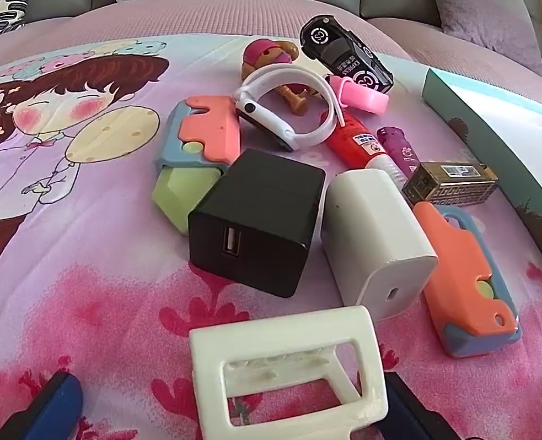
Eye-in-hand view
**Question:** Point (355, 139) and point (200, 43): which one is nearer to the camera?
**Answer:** point (355, 139)

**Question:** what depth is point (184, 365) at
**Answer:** about 9.8 centimetres

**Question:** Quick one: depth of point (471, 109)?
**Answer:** about 21.3 centimetres

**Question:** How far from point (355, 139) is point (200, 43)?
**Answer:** about 23.8 centimetres

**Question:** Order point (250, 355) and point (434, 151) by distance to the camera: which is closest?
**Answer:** point (250, 355)

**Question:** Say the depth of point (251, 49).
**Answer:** about 23.7 centimetres

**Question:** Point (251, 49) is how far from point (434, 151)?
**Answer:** about 15.1 centimetres

